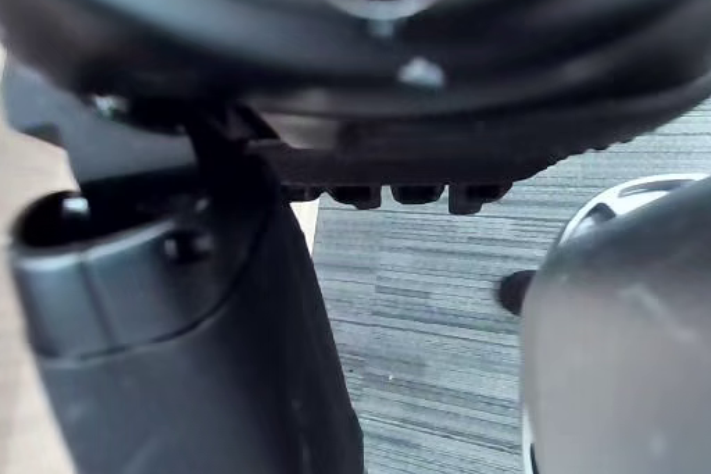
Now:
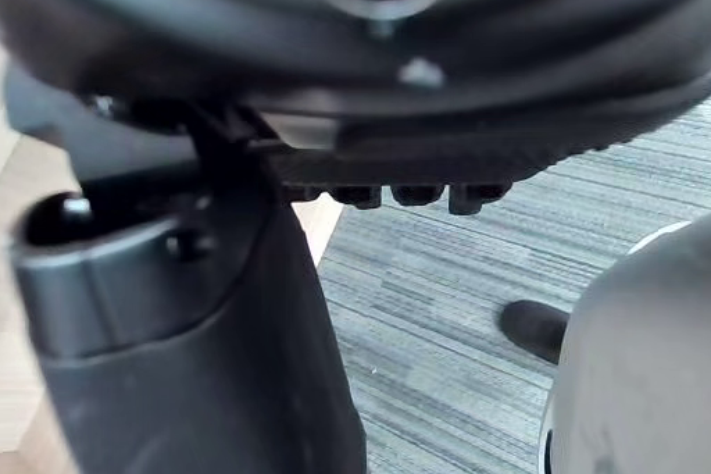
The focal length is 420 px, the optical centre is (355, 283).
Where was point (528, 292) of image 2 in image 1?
[521, 263]
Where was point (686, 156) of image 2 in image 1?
hidden
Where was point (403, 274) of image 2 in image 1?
[394, 275]
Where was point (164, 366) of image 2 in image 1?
on the gripper
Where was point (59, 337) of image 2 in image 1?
on the gripper
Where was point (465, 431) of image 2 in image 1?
[493, 414]
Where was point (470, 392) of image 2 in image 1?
[488, 376]
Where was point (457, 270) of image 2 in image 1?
[446, 258]
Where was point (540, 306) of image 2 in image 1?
[537, 275]
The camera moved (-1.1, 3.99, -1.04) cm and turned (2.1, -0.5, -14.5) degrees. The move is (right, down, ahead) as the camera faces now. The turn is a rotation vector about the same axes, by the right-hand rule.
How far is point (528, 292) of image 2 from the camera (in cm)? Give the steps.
Match in image 1: (521, 263)
Lens distortion: small
With the camera's turn undone = (521, 263) rotated by (-2.1, 0.5, 14.5) degrees = (523, 321)
Disparity in y = 321 - 292 = 29 px
Pixels from centre = 321 - 283 = 38 px
Depth = (focal length · move down - pixels from centre · move ahead) / disparity = (420 · 3.99 - 38 · (-1.04)) / 29 = (1675.8 - (-39.52)) / 29 = 1715.32 / 29 = 59.1 cm
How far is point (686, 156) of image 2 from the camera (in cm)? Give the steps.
Match in image 1: hidden, so can't triangulate
Depth ≈ 54.8 cm
